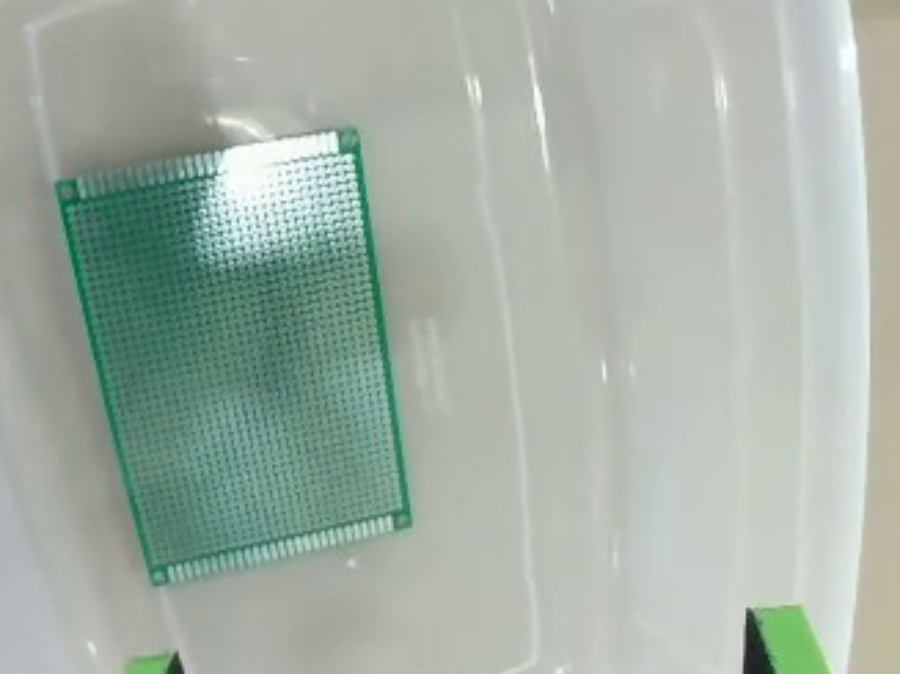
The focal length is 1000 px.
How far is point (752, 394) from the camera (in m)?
0.233
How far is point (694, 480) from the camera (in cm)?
27.1
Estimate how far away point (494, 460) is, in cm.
30.3
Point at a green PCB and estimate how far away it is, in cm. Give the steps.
Location: (224, 265)
Edge pixels: (99, 385), (385, 328)
Span in pixels = √((385 - 99)² + (385 - 328)²) = 292 px
Real span ≈ 8.1 cm
Distance = focal length · real span / span in pixels = 1000 · 8.1 / 292 = 27.7 cm
